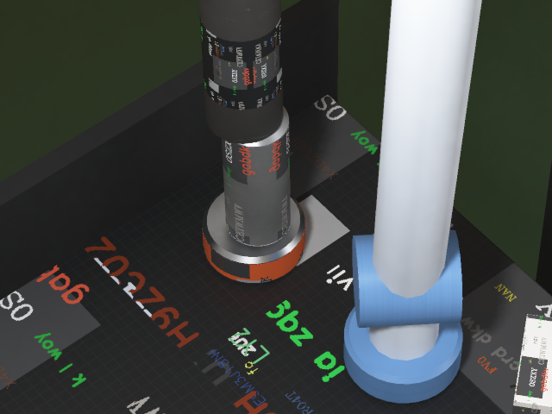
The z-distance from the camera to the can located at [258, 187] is 172 cm.
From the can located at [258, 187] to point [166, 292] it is 14 cm.
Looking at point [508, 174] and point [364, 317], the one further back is point [508, 174].
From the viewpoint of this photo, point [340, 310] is 179 cm away.
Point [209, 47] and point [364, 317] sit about 24 cm from each other.
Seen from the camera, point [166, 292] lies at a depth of 180 cm.
